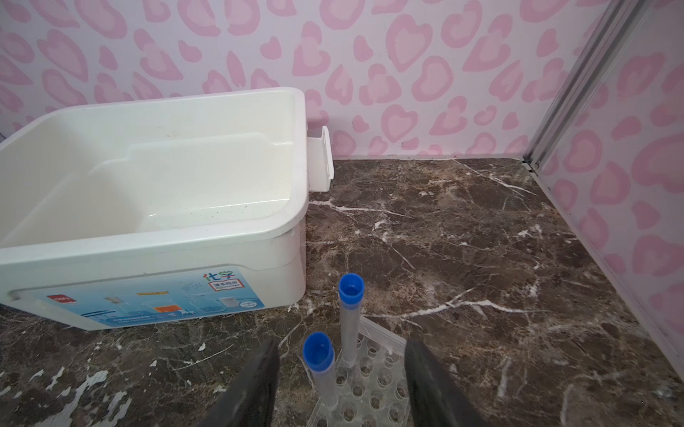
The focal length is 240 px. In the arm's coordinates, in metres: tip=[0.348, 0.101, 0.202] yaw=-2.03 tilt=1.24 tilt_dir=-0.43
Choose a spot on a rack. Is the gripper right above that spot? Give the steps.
Rack: pixel (373, 381)
Where the gripper would land: (349, 415)
Gap right in the picture ≈ 0.025 m
Gap up in the picture ≈ 0.026 m
Picture right, in the arm's axes = (cos(yaw), sin(yaw)) = (cos(-2.03), sin(-2.03)) = (-0.443, -0.896)
Picture up, in the arm's axes = (-sin(yaw), cos(yaw)) = (0.896, -0.443)
Move = gap right × picture right + gap up × picture up = 0.025 × (-0.443, -0.896) + 0.026 × (0.896, -0.443) = (0.012, -0.034) m
New position = tip + move = (0.348, 0.101) + (0.012, -0.034) = (0.360, 0.067) m
Distance to move = √(0.012² + (-0.034)²) = 0.036 m
Lined up (within 0.02 m)? 0.036 ≥ 0.02, so no
